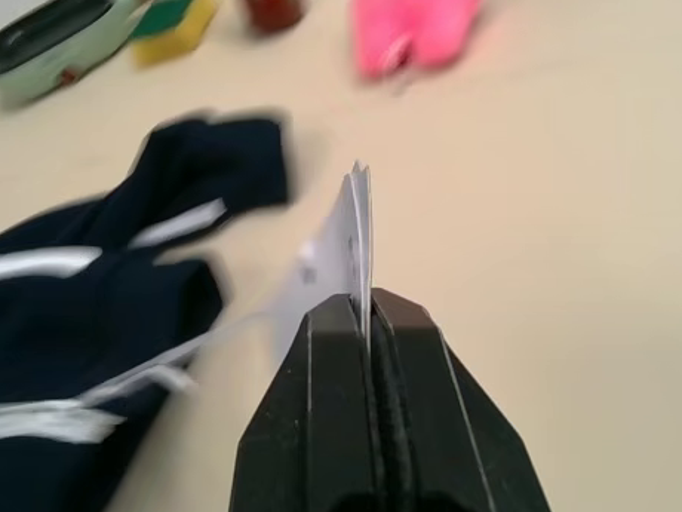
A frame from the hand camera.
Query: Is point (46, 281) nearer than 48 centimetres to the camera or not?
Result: Yes
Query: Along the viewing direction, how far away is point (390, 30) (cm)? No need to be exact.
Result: 36
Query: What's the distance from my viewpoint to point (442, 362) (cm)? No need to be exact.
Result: 7
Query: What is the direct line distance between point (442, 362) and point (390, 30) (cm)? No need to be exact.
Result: 32
